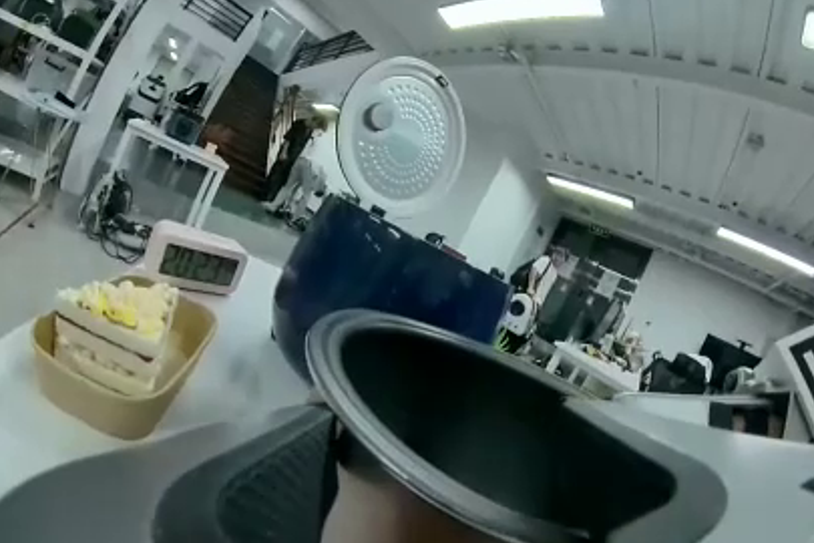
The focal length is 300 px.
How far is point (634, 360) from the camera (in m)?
2.713
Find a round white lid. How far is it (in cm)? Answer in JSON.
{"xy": [400, 131], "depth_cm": 48.5}
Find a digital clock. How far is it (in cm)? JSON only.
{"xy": [183, 256], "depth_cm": 32.6}
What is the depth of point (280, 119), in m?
5.548
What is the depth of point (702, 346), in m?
3.638
